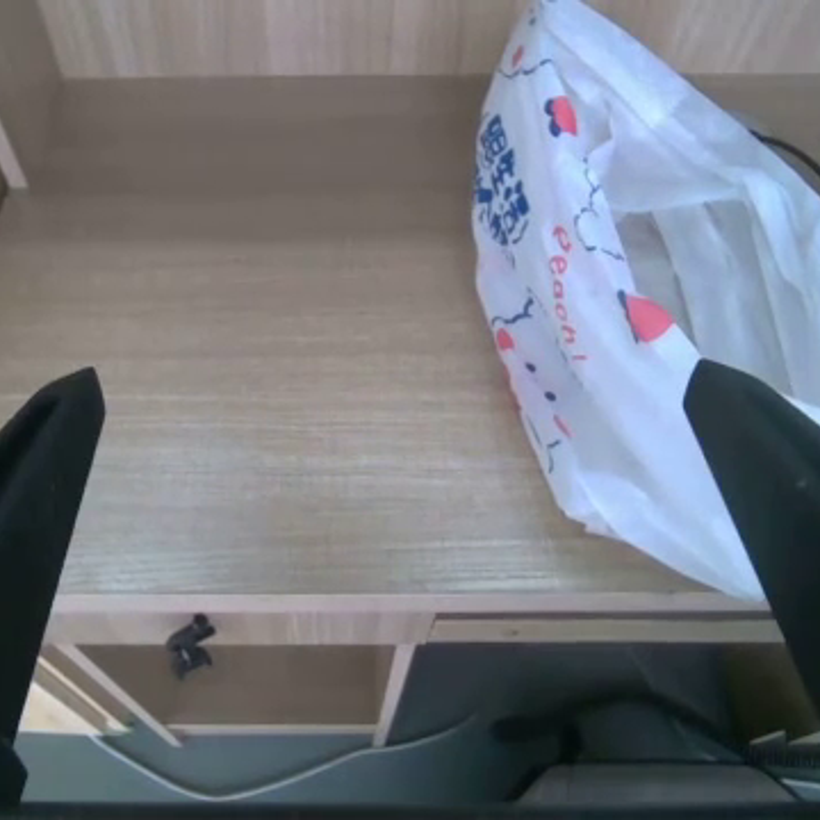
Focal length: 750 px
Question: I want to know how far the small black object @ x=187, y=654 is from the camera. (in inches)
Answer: 17.9 inches.

